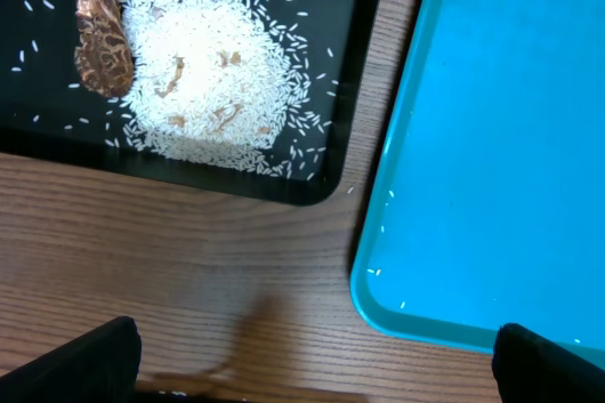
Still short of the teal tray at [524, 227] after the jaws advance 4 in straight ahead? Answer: yes
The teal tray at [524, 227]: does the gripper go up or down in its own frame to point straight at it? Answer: down
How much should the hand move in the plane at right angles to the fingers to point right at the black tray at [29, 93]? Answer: left by 7.8 in, up by 1.2 in
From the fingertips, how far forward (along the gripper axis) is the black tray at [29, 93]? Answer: approximately 7.4 in
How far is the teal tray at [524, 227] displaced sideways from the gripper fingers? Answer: right by 6.5 in
